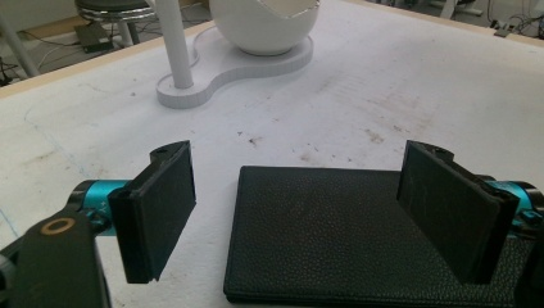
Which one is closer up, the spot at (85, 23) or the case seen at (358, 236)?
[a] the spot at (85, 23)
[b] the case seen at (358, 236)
b

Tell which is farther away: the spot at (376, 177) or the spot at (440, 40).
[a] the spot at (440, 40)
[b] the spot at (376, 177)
a

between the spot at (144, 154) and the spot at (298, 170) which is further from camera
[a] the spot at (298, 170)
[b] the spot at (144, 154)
b

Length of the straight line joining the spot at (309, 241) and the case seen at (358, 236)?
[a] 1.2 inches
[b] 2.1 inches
a

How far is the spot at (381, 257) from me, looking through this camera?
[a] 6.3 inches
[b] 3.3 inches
a

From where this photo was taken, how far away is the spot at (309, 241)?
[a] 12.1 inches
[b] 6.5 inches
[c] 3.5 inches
b

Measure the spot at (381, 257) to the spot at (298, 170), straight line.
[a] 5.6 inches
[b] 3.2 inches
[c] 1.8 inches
b

